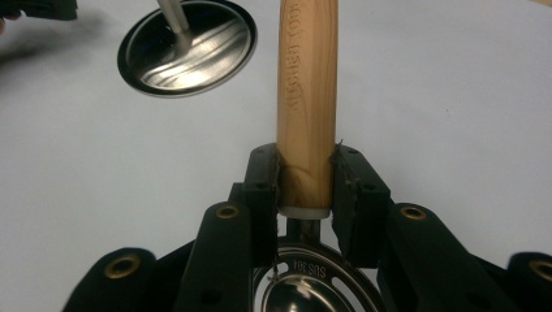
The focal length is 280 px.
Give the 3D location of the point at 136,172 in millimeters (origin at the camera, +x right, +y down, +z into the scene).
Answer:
(-114, 14, 230)

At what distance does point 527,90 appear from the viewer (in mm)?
233

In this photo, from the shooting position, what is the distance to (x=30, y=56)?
1.018ft

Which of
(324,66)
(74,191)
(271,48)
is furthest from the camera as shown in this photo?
(271,48)

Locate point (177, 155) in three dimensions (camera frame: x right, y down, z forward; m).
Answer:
(-0.081, 0.000, 0.234)

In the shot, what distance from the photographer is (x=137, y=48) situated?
0.970ft

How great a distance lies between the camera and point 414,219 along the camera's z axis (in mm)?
69

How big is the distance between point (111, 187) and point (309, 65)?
20.1 centimetres

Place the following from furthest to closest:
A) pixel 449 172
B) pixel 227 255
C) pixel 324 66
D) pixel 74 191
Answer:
pixel 74 191, pixel 449 172, pixel 324 66, pixel 227 255

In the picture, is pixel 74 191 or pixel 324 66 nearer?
pixel 324 66

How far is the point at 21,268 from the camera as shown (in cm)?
20.1

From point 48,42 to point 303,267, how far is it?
0.39m

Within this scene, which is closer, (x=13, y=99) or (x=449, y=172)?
(x=449, y=172)

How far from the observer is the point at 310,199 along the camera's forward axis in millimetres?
96

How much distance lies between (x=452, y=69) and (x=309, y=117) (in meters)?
0.22

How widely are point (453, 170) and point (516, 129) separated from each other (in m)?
0.07

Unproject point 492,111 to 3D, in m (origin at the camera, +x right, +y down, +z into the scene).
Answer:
(0.175, -0.036, 0.227)

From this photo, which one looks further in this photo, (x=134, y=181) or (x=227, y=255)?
(x=134, y=181)

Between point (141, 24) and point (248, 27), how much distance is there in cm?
12.2

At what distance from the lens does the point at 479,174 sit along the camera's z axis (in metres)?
0.20

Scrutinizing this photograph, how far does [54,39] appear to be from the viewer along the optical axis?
0.32m

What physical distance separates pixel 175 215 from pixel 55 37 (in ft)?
0.91

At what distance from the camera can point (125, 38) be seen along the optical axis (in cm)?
30.5
